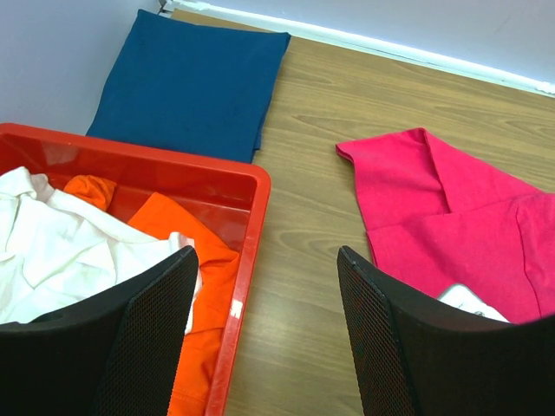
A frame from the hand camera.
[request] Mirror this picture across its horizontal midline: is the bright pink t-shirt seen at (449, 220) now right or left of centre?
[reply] Right
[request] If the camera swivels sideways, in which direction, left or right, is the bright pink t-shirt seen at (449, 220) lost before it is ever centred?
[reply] Left
